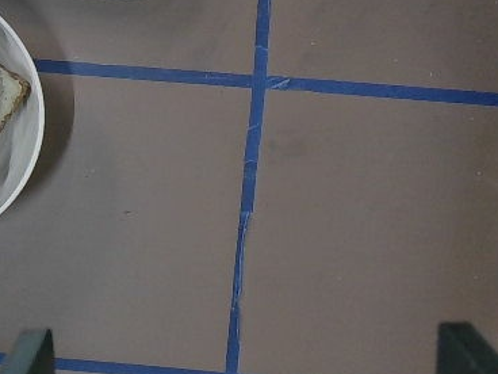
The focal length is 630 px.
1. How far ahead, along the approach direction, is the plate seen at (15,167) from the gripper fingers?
Estimated 0.317 m.
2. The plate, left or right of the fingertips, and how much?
Something like 0.149 m left.
